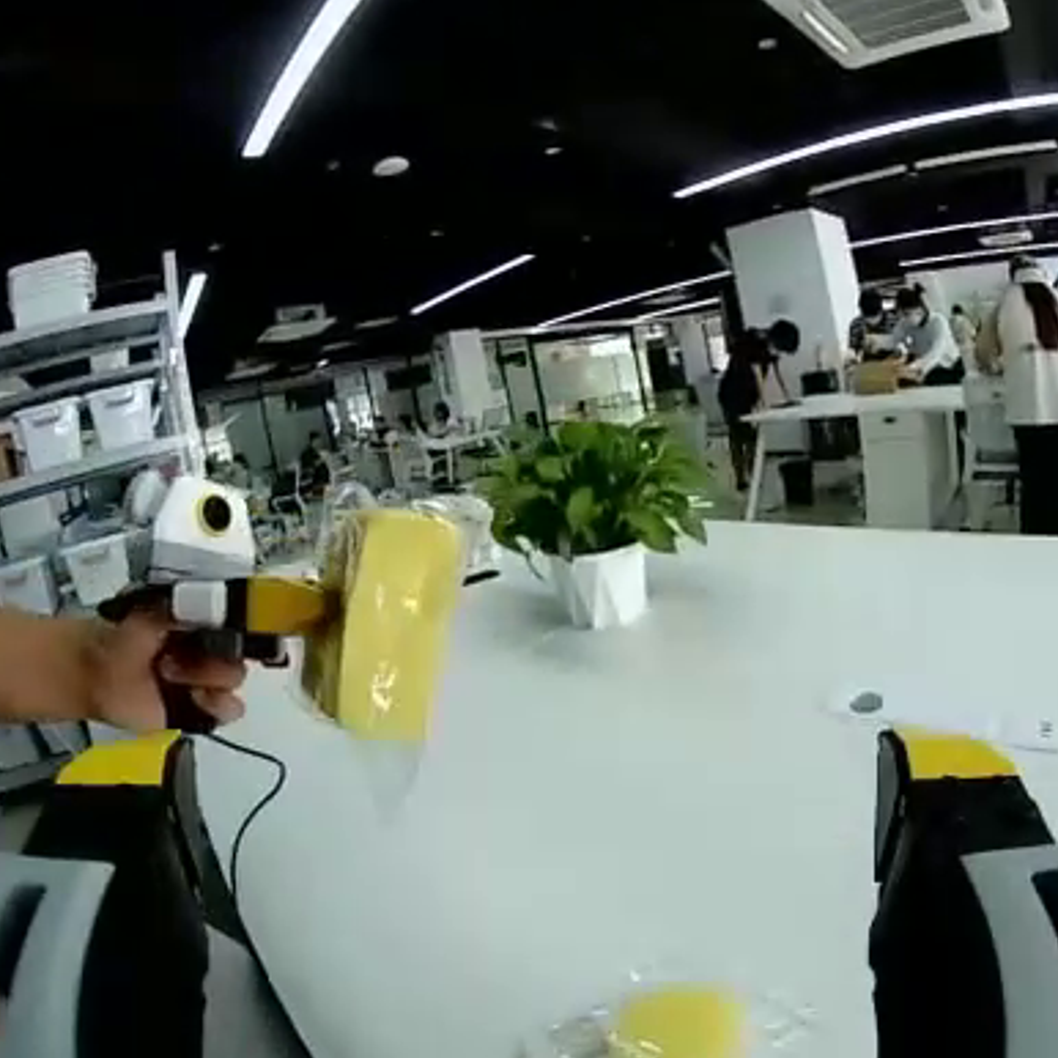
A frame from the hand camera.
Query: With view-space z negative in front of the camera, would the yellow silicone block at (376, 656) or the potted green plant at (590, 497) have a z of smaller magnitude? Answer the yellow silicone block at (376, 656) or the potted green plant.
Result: the yellow silicone block
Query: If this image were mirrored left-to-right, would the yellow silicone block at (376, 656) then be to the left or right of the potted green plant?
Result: right
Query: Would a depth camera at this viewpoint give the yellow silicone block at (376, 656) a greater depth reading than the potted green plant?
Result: no
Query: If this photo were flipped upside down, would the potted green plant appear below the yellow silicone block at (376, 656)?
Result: yes
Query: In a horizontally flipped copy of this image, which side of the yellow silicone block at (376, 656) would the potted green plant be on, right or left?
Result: left
